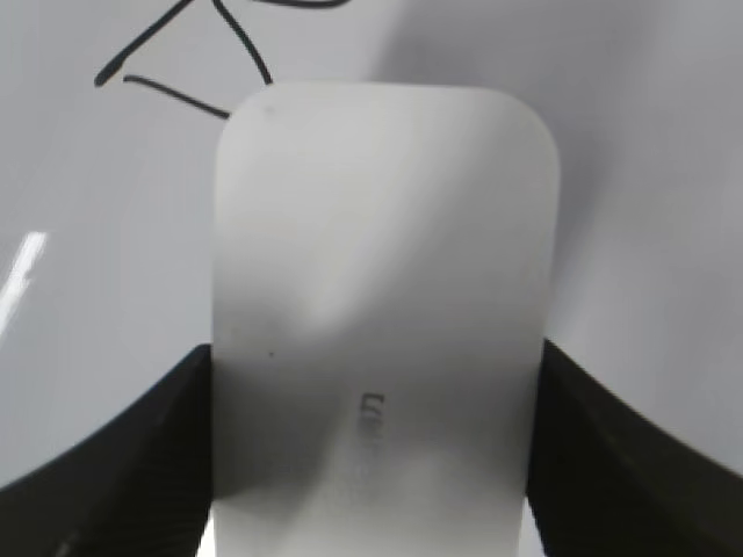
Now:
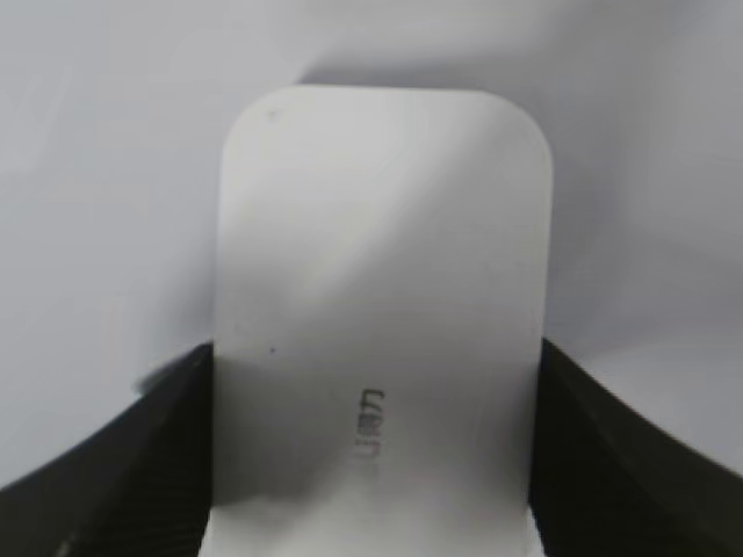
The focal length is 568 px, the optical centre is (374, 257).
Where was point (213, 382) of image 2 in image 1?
on the gripper
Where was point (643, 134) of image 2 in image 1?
out of view
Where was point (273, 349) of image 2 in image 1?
moved
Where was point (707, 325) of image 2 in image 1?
out of view
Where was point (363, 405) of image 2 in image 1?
moved
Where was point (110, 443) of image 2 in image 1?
on the gripper
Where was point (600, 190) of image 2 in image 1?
out of view
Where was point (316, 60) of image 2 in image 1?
out of view
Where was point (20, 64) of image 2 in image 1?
out of view
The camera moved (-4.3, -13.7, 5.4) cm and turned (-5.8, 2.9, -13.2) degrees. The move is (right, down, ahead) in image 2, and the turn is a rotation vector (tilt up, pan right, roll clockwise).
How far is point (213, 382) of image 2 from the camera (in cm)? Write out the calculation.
Match in image 1: it moves with the camera, so can't triangulate
Depth by eye ≈ 10.5 cm
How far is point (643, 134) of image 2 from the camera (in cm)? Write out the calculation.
Match in image 1: out of view, so can't triangulate
Depth by eye ≈ 13.4 cm
